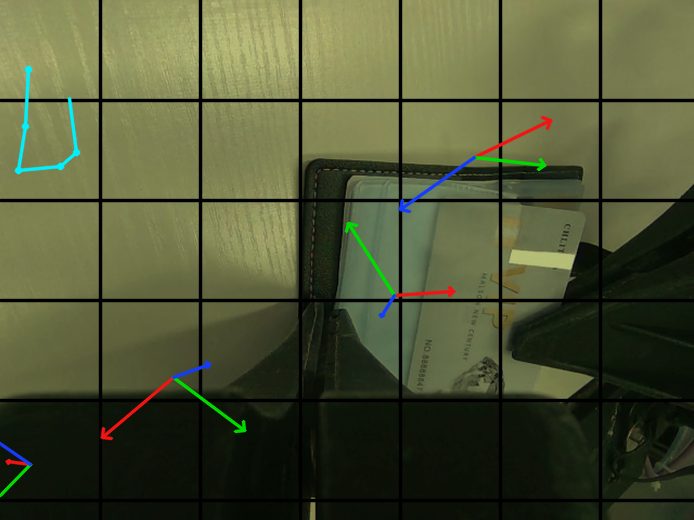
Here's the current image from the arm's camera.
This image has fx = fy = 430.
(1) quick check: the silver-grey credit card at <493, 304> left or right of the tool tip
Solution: Right.
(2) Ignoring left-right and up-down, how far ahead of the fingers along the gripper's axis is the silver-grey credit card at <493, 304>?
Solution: 1.0 centimeters.
